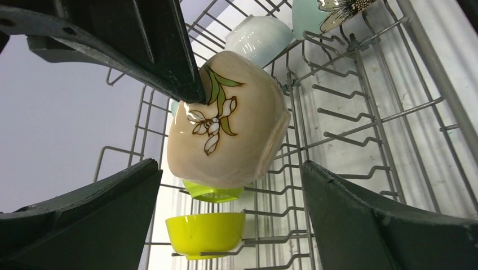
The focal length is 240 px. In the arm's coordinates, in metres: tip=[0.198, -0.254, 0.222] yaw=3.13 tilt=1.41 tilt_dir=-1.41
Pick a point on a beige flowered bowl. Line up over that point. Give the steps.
Beige flowered bowl: pixel (228, 132)
Spot straight below the gripper: (365, 209)
Gap right in the picture ≈ 0.001 m
Gap up in the picture ≈ 0.021 m
Picture right, in the arm's axes = (cos(yaw), sin(yaw)) = (cos(3.13), sin(3.13)) = (-1.000, 0.012)
Picture up, in the arm's axes = (-sin(yaw), cos(yaw)) = (-0.012, -1.000)
Move = gap right * picture right + gap up * picture up = 0.001 * (-1.000, 0.012) + 0.021 * (-0.012, -1.000) = (-0.001, -0.021) m
Target = tip + move = (0.198, -0.254) + (-0.001, -0.021) = (0.197, -0.275) m
Distance to move = sqrt((-0.001)^2 + (-0.021)^2) = 0.021 m
Lined up before the move (within 0.02 m)? 0.021 >= 0.02, so no
